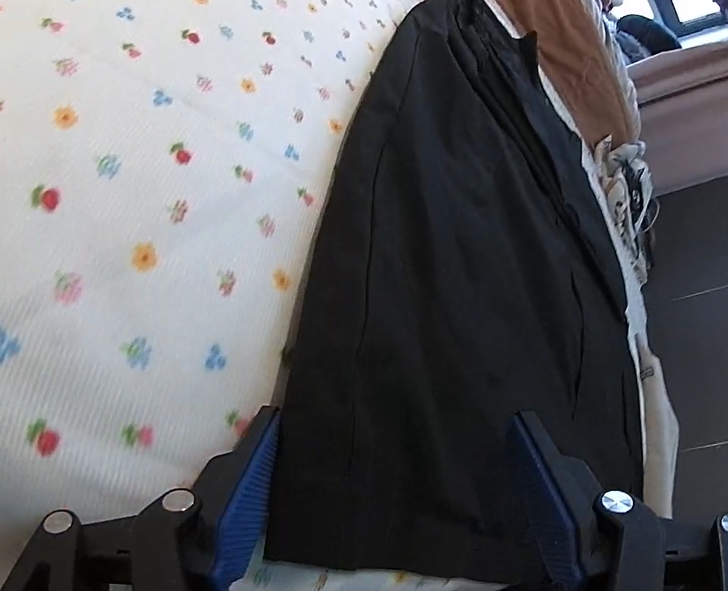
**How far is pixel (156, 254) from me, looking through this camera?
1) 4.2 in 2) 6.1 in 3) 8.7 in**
1

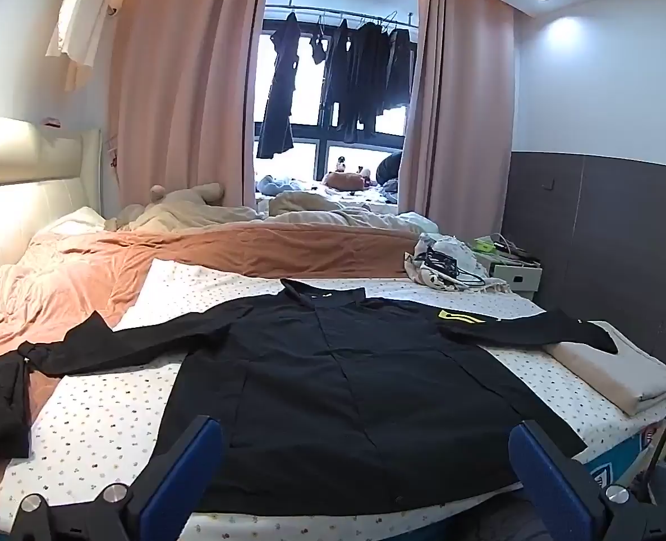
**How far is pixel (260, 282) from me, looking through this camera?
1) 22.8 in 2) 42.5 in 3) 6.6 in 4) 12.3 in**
2

